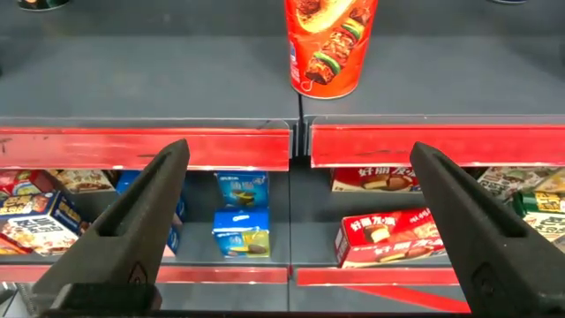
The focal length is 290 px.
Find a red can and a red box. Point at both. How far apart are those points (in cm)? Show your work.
Red can: pixel (330, 23), depth ≈ 23.7 cm
Red box: pixel (393, 237), depth ≈ 51.6 cm
Gap across the image ≈ 30.0 cm
Depth gap = 51.6 − 23.7 = 27.9 cm
Distance = √(gap across the image² + depth gap²) = √(30.0² + 27.9²) = 41.0 cm
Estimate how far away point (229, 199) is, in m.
0.63
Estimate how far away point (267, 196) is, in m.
0.63
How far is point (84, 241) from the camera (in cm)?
7.4
